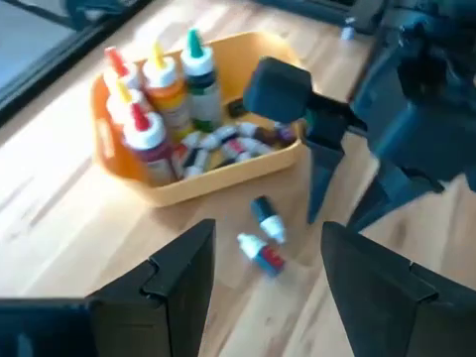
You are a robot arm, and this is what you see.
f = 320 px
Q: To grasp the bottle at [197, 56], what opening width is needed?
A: 3.1 centimeters
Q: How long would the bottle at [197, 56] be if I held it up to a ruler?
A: 10.8 centimeters
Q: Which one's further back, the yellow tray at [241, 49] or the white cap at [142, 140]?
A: the yellow tray
